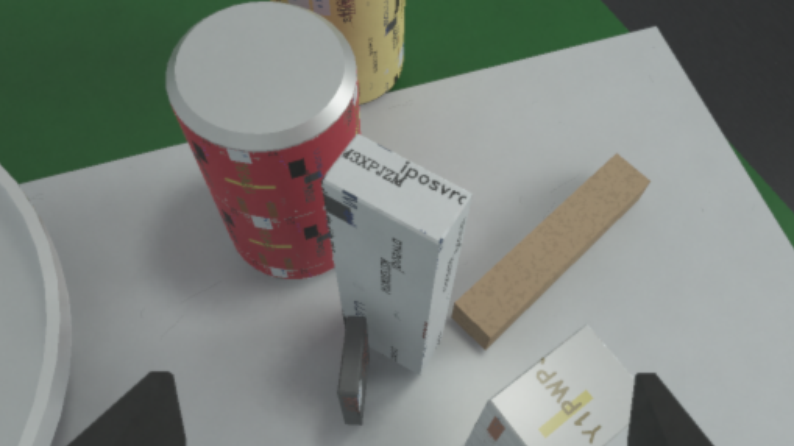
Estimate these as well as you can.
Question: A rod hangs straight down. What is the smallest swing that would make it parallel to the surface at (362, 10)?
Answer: About 0°.

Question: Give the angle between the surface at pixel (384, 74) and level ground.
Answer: About 90°.

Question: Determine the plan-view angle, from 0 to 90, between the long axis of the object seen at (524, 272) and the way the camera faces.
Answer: About 46°.

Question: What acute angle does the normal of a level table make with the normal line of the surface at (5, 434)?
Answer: About 30°.

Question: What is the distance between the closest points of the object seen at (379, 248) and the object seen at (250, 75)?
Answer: About 0.8 inches.

